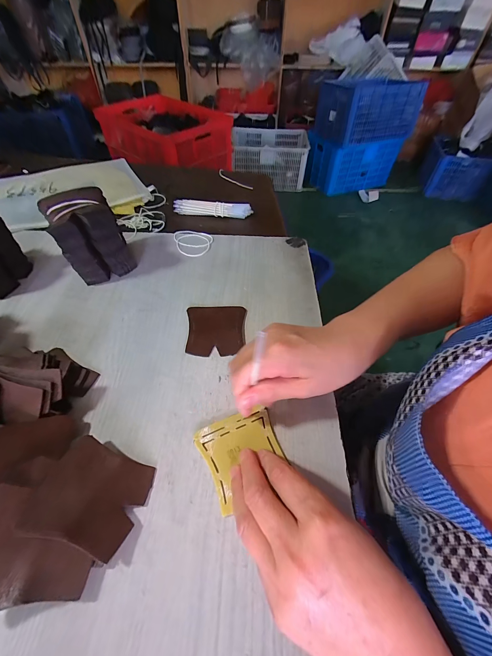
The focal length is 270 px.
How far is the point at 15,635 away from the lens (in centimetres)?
18.5

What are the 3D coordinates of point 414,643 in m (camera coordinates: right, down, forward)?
(0.092, 0.172, 0.150)

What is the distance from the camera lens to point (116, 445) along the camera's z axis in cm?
26.1

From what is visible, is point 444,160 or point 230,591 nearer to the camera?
point 230,591

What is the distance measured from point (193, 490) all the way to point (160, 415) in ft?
0.257

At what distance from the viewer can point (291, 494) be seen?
19.2 cm

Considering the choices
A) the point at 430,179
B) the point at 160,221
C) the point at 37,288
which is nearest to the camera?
the point at 37,288

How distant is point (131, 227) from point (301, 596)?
0.537 metres

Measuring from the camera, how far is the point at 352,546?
16.7cm

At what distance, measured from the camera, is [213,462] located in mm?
251

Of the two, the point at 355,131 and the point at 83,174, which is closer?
the point at 83,174

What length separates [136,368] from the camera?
1.034 ft

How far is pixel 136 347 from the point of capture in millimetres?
334

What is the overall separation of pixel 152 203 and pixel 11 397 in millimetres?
449

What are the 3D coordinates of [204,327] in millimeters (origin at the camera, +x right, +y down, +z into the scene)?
(-53, -1, 351)

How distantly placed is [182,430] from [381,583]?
0.611 ft

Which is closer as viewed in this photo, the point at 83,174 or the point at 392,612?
the point at 392,612

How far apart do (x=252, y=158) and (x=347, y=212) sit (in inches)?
34.06

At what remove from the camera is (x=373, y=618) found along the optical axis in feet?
0.506

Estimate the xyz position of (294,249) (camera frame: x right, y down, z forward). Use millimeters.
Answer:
(82, -132, 462)

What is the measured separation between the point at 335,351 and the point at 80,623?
26.7 cm

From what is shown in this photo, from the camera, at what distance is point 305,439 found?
0.880 feet

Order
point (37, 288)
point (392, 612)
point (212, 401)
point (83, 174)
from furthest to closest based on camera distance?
1. point (83, 174)
2. point (37, 288)
3. point (212, 401)
4. point (392, 612)
